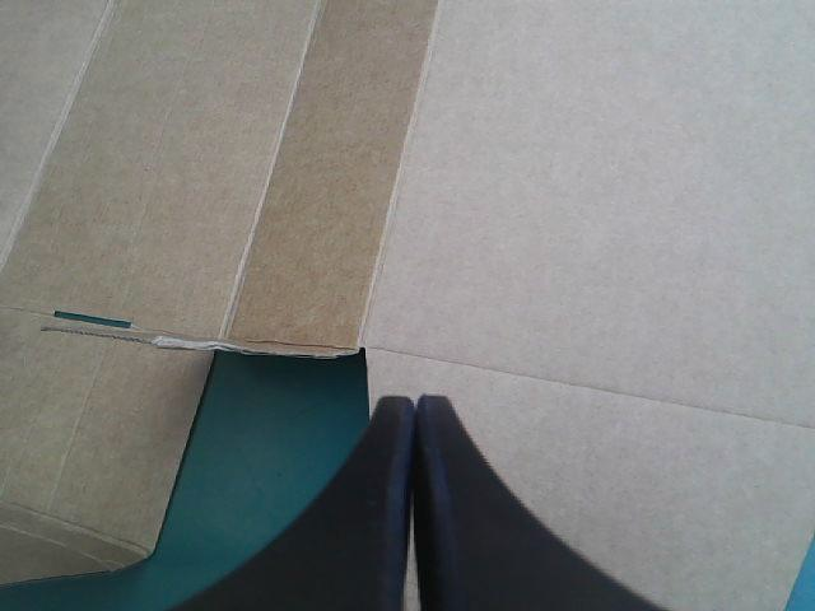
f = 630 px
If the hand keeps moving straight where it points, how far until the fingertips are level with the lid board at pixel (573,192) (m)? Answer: About 0.176 m
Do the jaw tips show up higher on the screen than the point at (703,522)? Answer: Yes
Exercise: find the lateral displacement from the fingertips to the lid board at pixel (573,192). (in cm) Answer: Right: 7.4 cm
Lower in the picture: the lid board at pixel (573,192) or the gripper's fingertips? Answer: The gripper's fingertips
